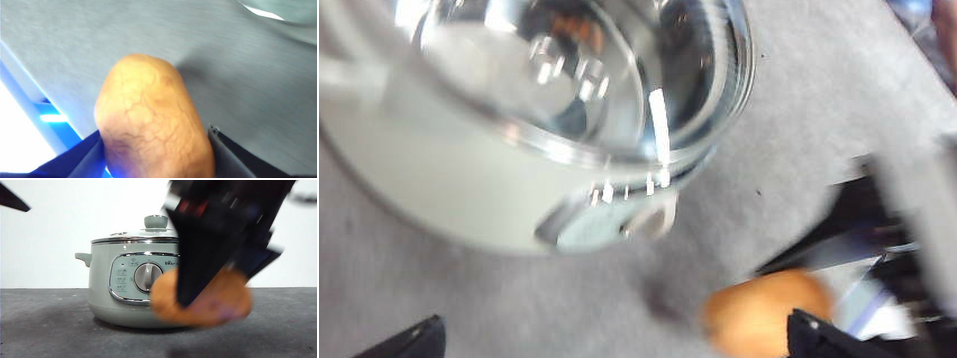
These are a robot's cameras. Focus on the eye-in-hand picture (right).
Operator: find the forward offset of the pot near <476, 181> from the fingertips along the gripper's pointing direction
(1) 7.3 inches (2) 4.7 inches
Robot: (2) 4.7 inches
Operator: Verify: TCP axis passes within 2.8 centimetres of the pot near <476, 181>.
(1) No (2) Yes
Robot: (1) No
